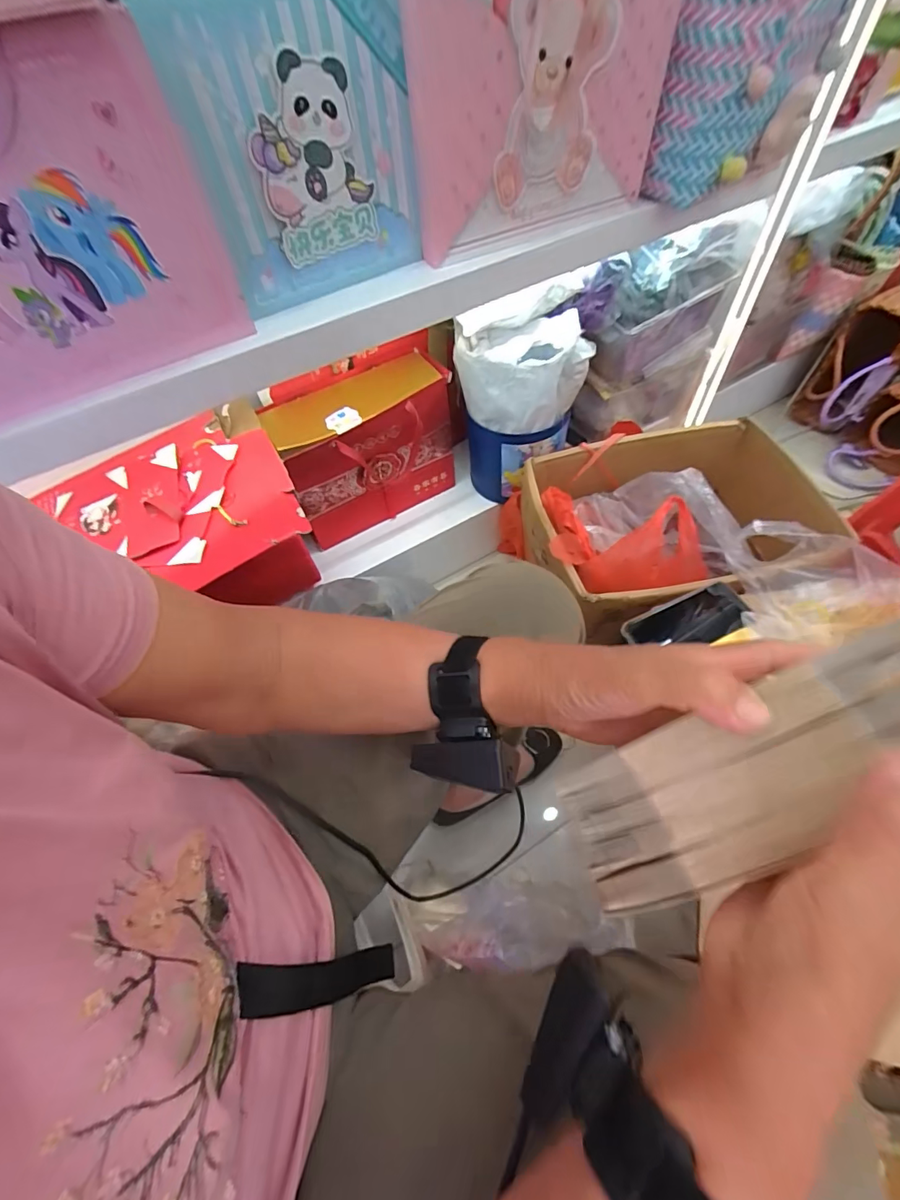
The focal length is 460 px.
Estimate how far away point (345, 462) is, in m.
0.824
